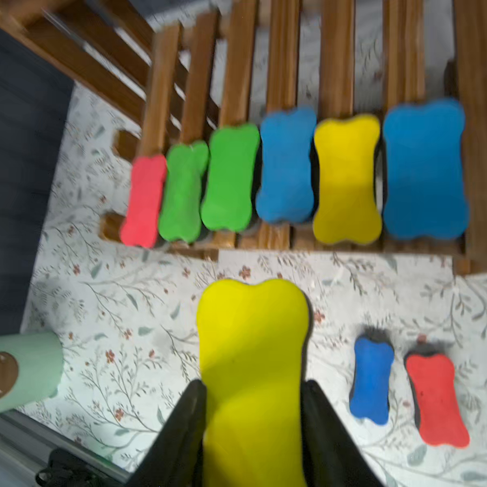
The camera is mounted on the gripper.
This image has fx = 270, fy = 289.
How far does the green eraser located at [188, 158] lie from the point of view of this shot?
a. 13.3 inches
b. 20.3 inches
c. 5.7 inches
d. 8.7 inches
d
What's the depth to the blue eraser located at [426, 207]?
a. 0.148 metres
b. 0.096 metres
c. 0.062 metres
a
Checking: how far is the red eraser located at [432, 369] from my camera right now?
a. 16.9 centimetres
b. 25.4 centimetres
b
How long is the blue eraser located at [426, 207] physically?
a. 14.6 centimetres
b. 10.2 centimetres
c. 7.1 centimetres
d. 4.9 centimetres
c
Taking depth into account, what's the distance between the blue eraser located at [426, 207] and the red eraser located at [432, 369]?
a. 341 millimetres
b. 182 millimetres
b
